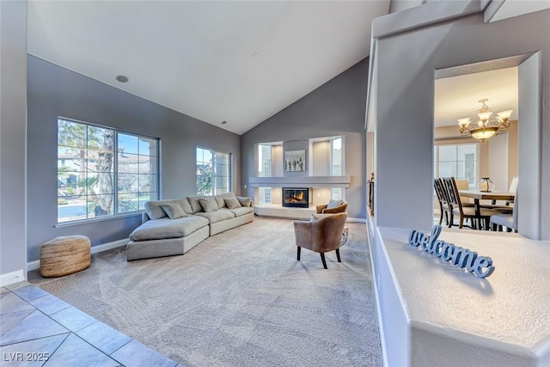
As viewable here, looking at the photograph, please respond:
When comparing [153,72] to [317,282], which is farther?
[153,72]

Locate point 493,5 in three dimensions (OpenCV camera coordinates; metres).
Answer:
(1.62, -1.32, 1.59)

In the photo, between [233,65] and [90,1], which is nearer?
[90,1]

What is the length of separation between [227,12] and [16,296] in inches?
174

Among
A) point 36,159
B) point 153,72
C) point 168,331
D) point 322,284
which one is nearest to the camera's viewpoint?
point 168,331

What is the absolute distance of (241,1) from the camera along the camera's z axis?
338cm

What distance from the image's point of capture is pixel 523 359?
0.63 metres

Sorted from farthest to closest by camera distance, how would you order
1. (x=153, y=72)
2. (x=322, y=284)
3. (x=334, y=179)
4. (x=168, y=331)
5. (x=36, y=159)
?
(x=334, y=179), (x=153, y=72), (x=36, y=159), (x=322, y=284), (x=168, y=331)

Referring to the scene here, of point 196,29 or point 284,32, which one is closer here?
point 196,29

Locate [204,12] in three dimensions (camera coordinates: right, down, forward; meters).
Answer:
(-1.10, -2.66, 3.33)

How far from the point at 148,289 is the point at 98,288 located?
0.59 m

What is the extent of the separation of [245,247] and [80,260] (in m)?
2.35

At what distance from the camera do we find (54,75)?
3.32 m

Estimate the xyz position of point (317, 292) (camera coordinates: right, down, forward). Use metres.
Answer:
(0.48, 1.22, 2.40)

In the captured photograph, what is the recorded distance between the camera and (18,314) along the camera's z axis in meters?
1.78

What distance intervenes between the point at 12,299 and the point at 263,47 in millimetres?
5104

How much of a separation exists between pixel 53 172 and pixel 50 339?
2863mm

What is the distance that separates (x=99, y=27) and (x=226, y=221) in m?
4.03

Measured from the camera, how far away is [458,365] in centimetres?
70

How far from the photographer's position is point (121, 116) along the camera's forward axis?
4.24 meters

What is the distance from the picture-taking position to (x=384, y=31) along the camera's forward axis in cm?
201

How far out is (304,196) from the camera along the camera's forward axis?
22.8 feet

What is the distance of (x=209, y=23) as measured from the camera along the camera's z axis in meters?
3.53
